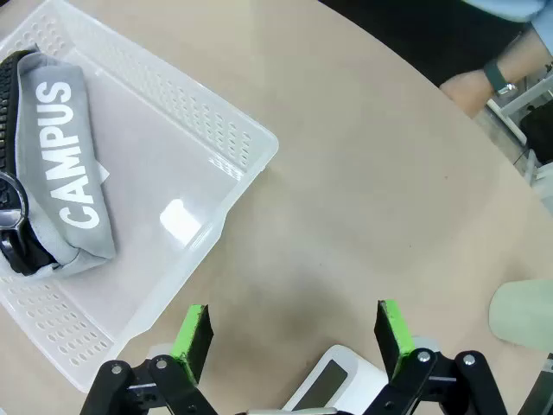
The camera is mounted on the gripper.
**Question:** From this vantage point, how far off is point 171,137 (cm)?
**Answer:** 26.0 centimetres.

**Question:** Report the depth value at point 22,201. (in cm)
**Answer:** 16.7 centimetres.

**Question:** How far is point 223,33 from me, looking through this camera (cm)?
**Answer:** 28.6 centimetres.

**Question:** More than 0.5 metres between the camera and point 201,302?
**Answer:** No.

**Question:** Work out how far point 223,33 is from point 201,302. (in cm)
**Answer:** 26.5 centimetres.

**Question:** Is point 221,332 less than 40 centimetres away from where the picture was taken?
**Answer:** Yes.

